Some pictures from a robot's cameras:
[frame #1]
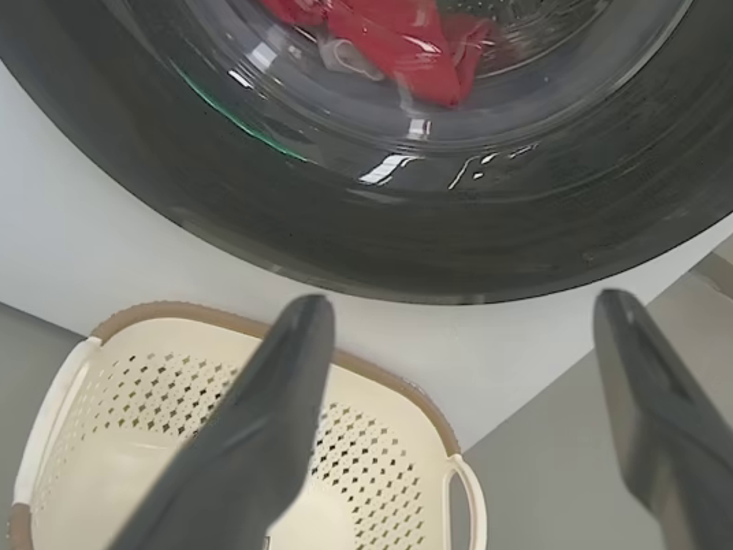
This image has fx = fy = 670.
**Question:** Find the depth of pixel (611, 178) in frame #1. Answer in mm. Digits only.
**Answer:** 374

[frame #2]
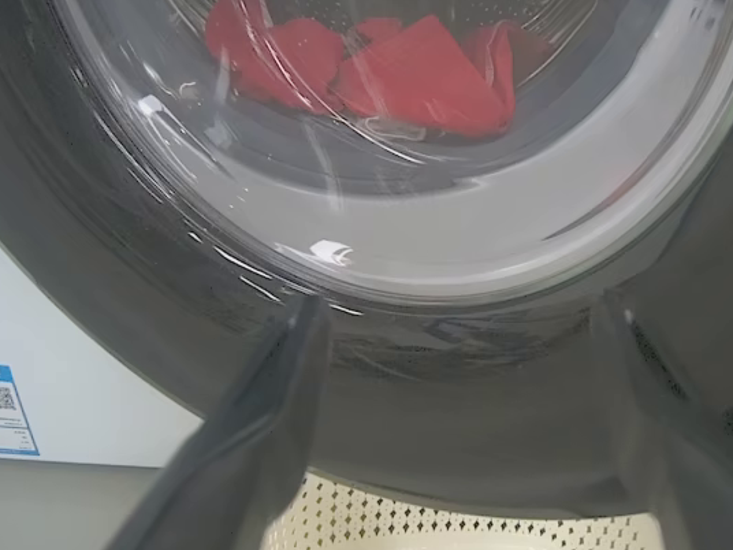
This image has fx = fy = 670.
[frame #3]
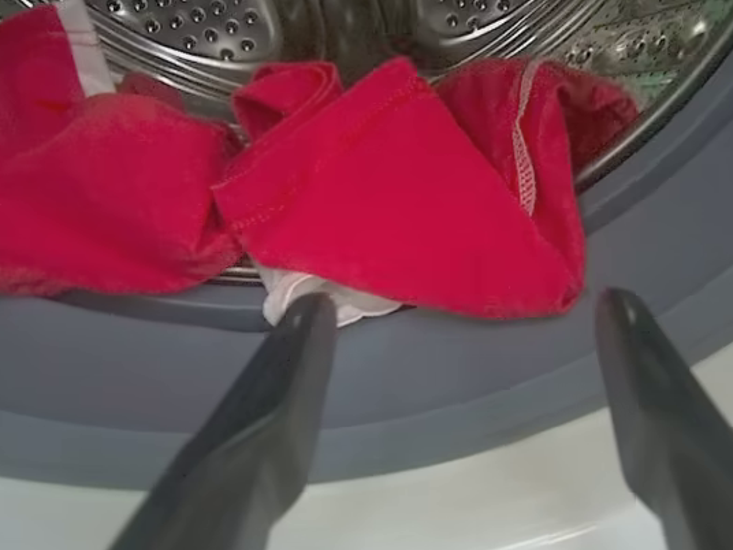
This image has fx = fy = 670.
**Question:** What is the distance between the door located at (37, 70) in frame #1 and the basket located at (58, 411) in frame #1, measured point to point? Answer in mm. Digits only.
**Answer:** 195

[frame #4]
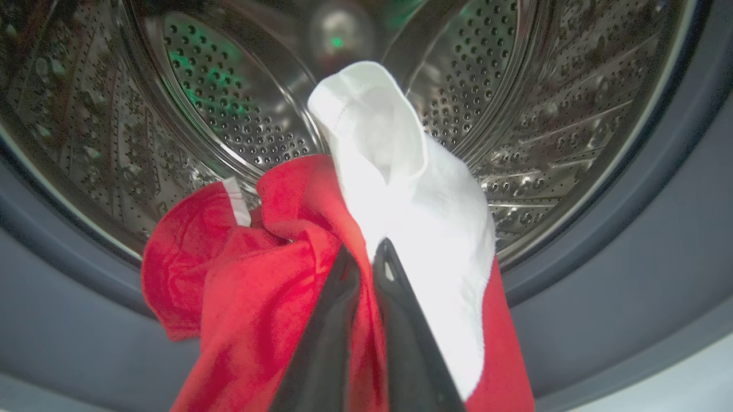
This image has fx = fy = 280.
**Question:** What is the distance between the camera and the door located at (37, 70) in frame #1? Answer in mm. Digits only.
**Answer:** 383

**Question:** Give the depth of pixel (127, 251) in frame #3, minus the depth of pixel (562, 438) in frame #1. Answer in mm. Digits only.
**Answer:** -601

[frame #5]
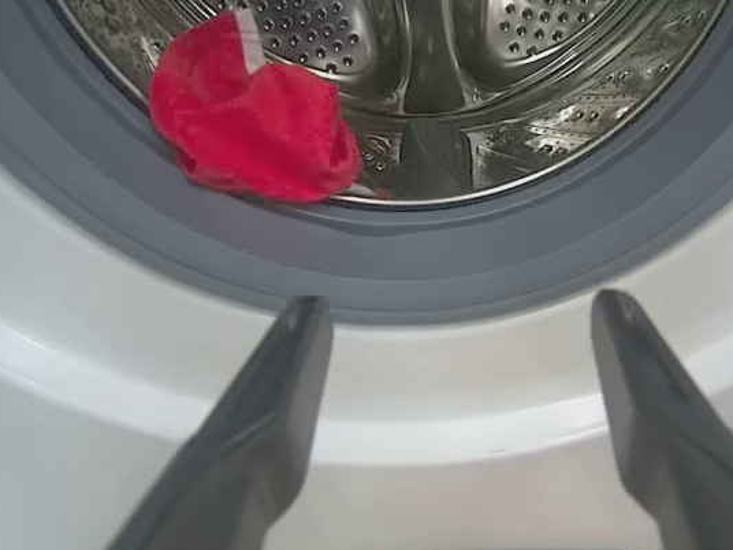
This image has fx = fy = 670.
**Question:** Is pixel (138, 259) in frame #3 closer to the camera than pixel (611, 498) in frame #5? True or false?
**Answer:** True.

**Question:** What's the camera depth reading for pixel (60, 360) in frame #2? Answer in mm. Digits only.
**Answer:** 525

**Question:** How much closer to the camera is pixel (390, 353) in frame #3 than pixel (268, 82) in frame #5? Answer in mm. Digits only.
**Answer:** 107

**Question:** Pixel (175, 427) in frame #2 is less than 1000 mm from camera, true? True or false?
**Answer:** True.

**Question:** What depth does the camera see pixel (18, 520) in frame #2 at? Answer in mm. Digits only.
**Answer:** 585

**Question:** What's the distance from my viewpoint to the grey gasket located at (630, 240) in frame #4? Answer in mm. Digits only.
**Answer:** 110

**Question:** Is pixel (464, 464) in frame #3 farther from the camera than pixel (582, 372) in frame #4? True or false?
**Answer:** True.

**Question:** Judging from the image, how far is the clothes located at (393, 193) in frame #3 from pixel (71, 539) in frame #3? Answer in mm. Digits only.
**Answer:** 158

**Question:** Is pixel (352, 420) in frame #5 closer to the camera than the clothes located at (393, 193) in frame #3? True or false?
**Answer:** False.

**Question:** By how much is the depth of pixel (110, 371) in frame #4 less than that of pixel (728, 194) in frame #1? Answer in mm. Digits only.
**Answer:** 222

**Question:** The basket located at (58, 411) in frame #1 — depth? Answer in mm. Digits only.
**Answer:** 421

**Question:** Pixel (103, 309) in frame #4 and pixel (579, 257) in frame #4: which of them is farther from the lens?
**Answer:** pixel (103, 309) in frame #4

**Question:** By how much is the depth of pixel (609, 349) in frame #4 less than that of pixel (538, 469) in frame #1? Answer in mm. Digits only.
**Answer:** 678

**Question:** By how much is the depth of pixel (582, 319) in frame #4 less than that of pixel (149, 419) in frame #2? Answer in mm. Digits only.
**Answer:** 451

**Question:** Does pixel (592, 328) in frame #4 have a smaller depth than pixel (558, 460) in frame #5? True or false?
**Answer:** True.

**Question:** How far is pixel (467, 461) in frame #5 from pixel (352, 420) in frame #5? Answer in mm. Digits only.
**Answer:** 64

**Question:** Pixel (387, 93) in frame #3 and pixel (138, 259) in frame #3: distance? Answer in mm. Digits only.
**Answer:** 102

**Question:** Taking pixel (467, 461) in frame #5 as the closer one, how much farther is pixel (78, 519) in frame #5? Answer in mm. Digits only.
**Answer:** 59

